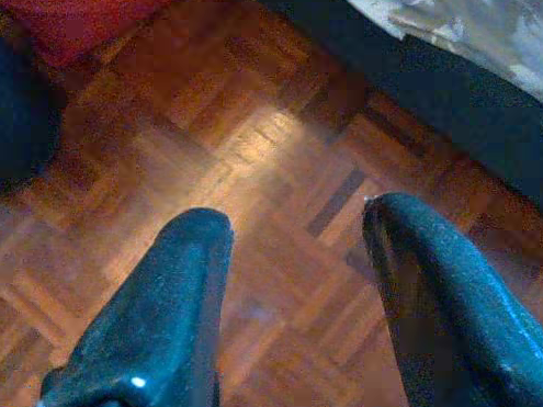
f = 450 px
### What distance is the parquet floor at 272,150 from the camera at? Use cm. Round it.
71

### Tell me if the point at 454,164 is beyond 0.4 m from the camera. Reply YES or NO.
YES

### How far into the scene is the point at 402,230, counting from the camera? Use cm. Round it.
8

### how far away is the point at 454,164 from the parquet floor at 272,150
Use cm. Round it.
29

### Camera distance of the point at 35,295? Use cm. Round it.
71

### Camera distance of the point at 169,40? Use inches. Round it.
28

